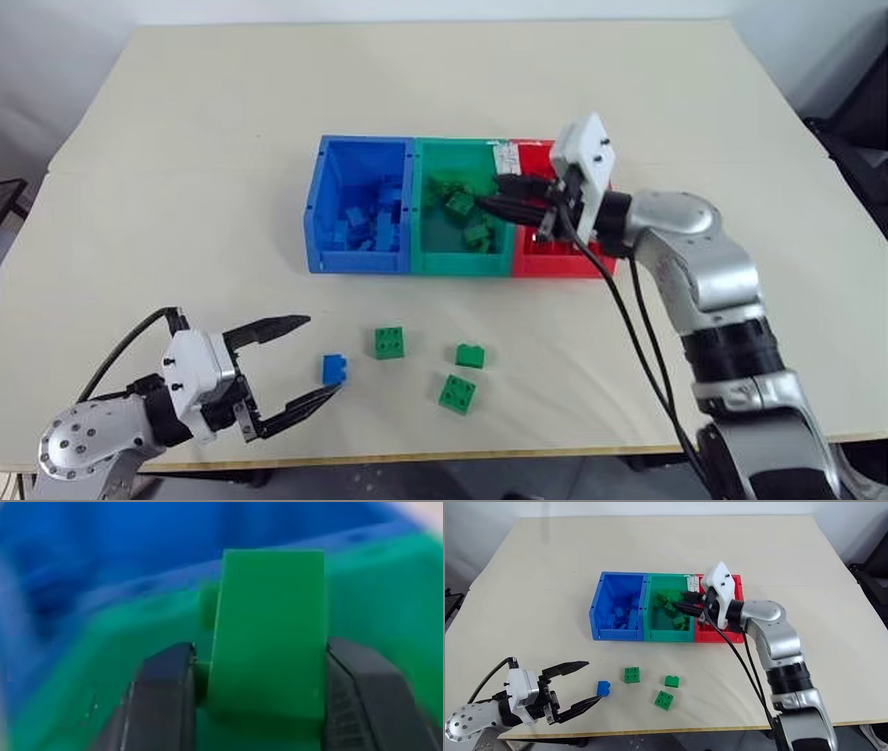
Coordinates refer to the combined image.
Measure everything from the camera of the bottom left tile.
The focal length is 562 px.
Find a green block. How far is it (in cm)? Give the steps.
Location: (265, 637)
Opposite edges: (214, 632), (325, 639)
Span in pixels = √((325 − 214)² + (639 − 632)²) = 111 px
Actual span ≈ 1.9 cm
Depth = focal length × actual span ÷ span in pixels = 562 × 1.9 ÷ 111 = 9.6 cm
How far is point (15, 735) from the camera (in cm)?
17.3
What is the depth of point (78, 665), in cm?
16.7
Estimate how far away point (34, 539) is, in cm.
26.9
